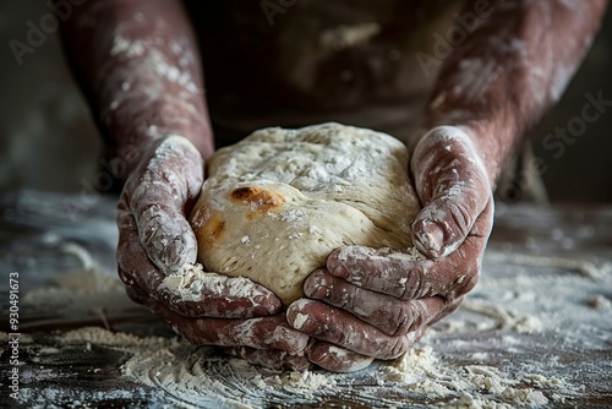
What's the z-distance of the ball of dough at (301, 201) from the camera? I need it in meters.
0.722 meters
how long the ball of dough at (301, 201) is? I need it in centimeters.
14.5 centimeters
